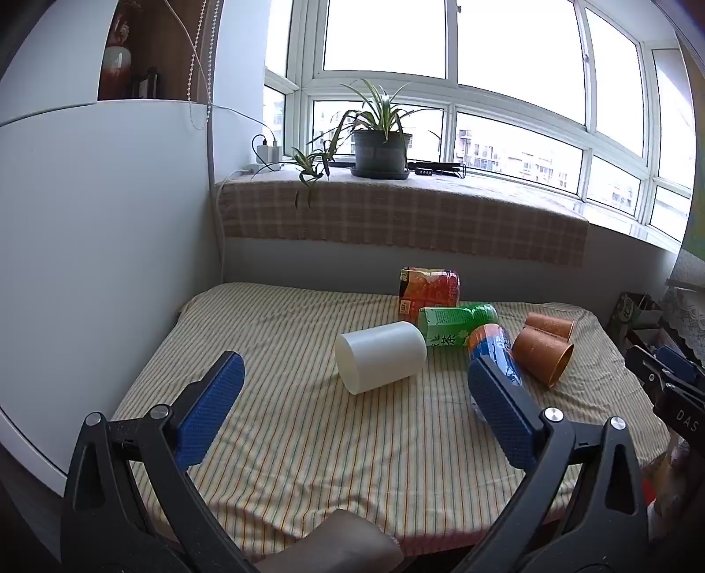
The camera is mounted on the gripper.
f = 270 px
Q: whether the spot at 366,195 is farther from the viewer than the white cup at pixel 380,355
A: yes
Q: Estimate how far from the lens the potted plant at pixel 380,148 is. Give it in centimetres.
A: 57.2 cm
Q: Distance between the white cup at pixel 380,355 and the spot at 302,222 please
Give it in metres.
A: 0.377 m
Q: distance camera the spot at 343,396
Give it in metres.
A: 0.303 m
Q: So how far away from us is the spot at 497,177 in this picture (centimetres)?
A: 115.6 cm
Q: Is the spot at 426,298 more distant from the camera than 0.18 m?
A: yes
